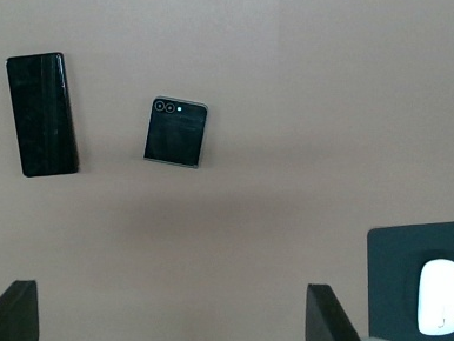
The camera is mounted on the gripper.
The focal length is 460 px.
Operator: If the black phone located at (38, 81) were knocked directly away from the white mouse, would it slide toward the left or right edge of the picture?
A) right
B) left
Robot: B
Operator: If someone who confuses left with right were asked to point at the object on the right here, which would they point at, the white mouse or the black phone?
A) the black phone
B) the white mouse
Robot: A
